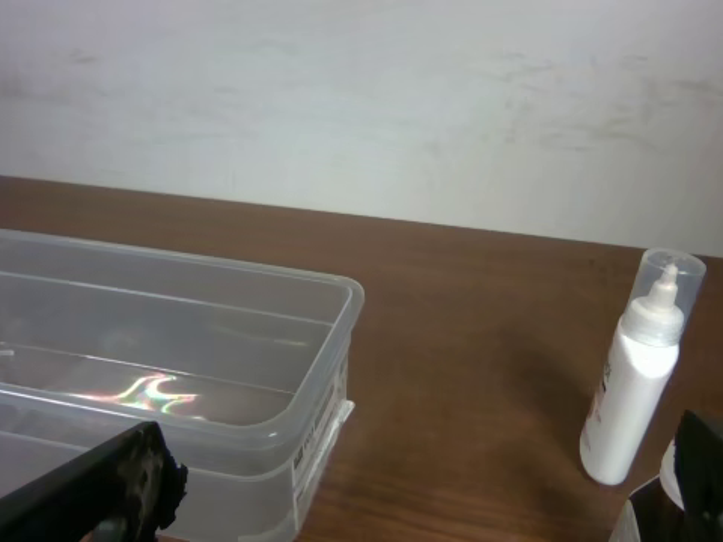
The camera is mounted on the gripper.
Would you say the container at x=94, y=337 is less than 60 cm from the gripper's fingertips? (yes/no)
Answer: yes
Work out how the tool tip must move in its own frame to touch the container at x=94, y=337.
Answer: left: 23.4 cm, down: 12.8 cm, forward: 23.7 cm
